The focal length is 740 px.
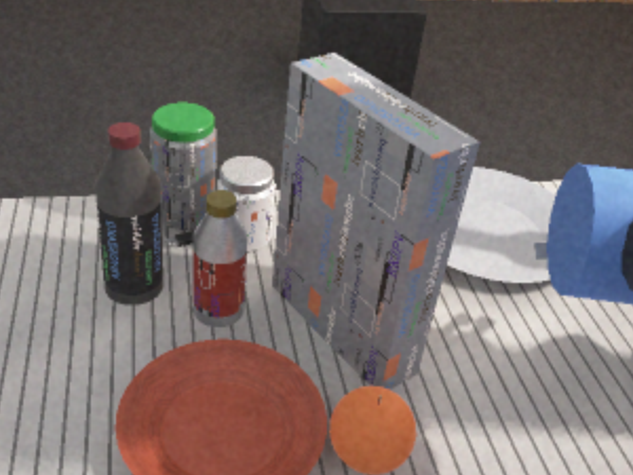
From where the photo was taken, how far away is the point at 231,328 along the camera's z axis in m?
0.798

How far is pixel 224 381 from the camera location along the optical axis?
73.4cm

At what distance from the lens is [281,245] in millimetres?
807

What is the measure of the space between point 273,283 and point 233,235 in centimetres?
13.4

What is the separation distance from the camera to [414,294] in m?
0.674

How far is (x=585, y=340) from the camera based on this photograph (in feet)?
2.755

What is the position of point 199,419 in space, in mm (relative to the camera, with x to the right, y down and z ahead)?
(-111, 170, 696)

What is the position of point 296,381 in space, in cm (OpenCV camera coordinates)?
(-2.0, 14.0, 72.6)

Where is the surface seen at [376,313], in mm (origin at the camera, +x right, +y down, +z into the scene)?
(56, 72, 703)

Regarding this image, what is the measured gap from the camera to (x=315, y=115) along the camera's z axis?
67.9 cm

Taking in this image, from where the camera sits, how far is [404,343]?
0.715 m

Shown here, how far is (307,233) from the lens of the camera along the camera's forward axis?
75.7 cm

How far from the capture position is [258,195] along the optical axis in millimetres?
850
